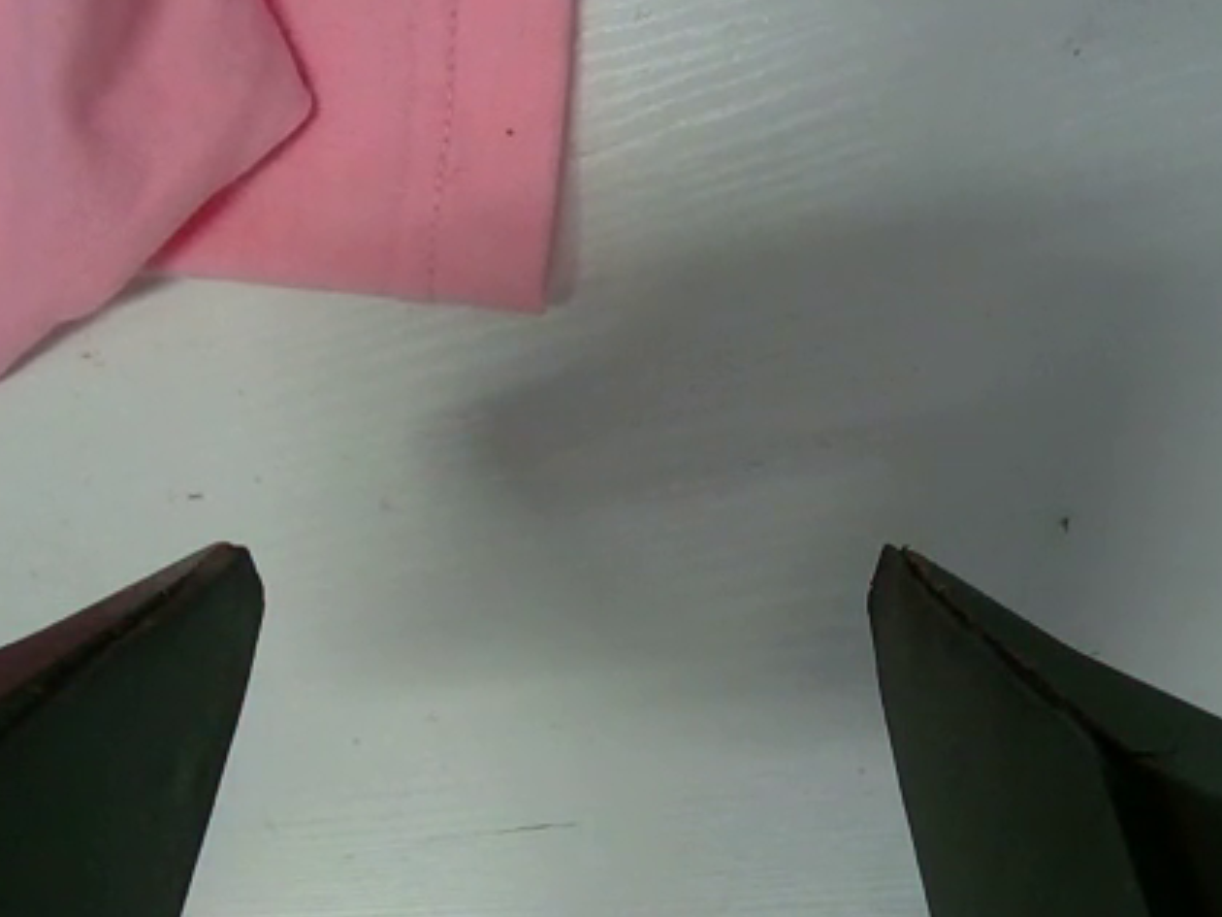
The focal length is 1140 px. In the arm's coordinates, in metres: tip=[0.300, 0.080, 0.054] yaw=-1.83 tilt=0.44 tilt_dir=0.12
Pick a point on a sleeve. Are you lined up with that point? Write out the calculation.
Sleeve: pixel (423, 85)
Going straight down, the gripper lands at: (620, 430)
Error right in the image ~ -0.029 m
Error up in the image ~ 0.054 m
Image right, in the arm's axes = (cos(yaw), sin(yaw)) = (cos(-1.83), sin(-1.83)) = (-0.256, -0.967)
Image up, in the arm's axes = (-sin(yaw), cos(yaw)) = (0.967, -0.256)
Move = error right * image right + error up * image up = -0.029 * (-0.256, -0.967) + 0.054 * (0.967, -0.256) = (0.060, 0.014) m
Goal = tip + move = (0.300, 0.080) + (0.060, 0.014) = (0.360, 0.094) m
Length of the move = sqrt(0.060**2 + 0.014**2) = 0.062 m
Lined up (within 0.02 m)? 0.062 >= 0.02, so no
